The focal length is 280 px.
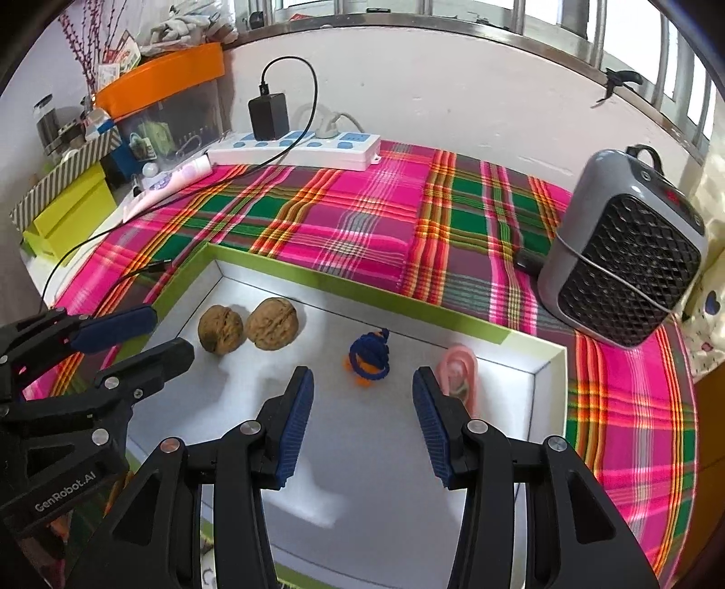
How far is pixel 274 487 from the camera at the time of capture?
64 millimetres

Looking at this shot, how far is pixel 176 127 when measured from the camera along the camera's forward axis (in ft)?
1.106

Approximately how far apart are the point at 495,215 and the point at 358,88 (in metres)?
0.317

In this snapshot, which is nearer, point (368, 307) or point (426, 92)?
point (368, 307)

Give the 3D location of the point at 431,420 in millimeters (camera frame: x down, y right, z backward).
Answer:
(40, 24, -88)

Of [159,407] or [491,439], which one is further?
[159,407]

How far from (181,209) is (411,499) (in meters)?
0.358

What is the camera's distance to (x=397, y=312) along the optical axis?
0.153 metres

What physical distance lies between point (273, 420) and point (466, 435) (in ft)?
0.197

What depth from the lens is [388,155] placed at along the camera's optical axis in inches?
13.24

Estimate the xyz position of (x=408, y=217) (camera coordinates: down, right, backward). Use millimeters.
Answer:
(-80, 44, -246)

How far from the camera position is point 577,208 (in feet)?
0.406

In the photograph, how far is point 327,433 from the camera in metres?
0.134

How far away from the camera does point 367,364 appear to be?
0.144 meters

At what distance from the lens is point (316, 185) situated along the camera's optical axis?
28.1cm

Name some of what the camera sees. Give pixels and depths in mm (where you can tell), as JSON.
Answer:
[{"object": "black charger", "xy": [269, 115], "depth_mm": 290}, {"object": "orange-lidded bin", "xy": [163, 86]}, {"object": "yellow-green box", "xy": [73, 212]}]

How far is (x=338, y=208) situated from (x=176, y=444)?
234 millimetres

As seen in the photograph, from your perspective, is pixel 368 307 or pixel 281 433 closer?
pixel 281 433
